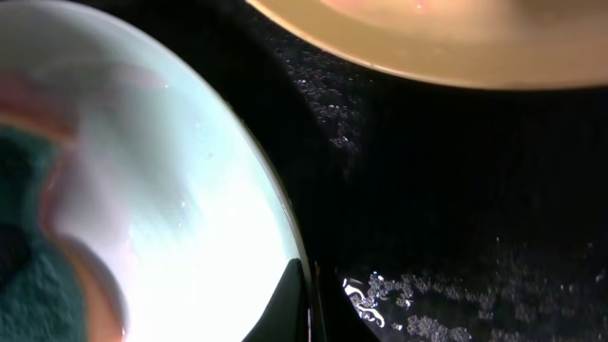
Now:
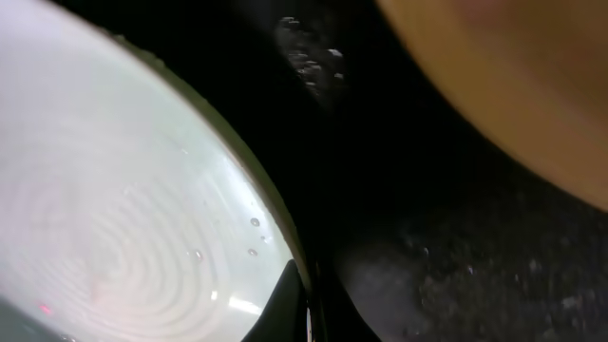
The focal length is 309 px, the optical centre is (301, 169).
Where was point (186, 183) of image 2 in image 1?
[194, 209]
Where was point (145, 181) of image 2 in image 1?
[161, 212]
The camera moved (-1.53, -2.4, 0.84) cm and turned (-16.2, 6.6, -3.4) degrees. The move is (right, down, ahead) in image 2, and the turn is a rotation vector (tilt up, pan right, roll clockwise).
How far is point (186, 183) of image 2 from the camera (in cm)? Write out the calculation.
Same point in image 1: (194, 209)
Lens distortion: small
Corrected for the turn = (194, 209) rotated by (16.2, -6.6, 3.4) degrees = (152, 113)
Shift in y = 113 − 183 = -70 px
Pixels from centre = 113 − 169 = -56 px
Depth = (focal length × move down − pixels from centre × move ahead) / shift = (309 × (-2.4) − (-56) × 0.84) / (-70) = (-741.6 − (-47.04)) / (-70) = -694.56 / (-70) = 9.9 cm
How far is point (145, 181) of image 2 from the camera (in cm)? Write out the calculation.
Same point in image 1: (161, 212)
Lens distortion: small
Corrected for the turn = (161, 212) rotated by (16.2, -6.6, 3.4) degrees = (115, 114)
Shift in y = 114 − 181 = -67 px
Pixels from centre = 114 − 169 = -55 px
Depth = (focal length × move down − pixels from centre × move ahead) / shift = (309 × (-2.4) − (-55) × 0.84) / (-67) = (-741.6 − (-46.2)) / (-67) = -695.4 / (-67) = 10.4 cm
